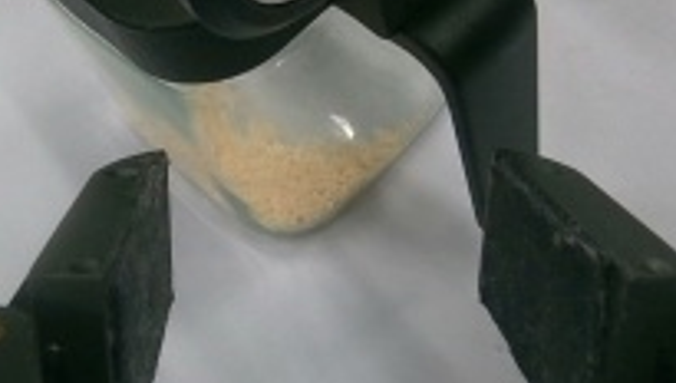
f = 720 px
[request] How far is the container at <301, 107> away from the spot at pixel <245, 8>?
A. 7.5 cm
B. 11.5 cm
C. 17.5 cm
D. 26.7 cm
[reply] B. 11.5 cm
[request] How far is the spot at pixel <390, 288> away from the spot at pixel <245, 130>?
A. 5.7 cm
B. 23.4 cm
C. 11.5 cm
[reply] A. 5.7 cm
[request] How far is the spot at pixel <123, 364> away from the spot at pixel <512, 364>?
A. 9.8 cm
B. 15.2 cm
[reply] A. 9.8 cm
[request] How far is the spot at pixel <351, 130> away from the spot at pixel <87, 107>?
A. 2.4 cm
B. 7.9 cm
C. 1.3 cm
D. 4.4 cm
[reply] B. 7.9 cm
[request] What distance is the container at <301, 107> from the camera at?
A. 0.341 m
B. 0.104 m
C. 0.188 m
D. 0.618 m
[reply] C. 0.188 m
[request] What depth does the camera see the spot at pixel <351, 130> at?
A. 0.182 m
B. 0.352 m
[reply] A. 0.182 m
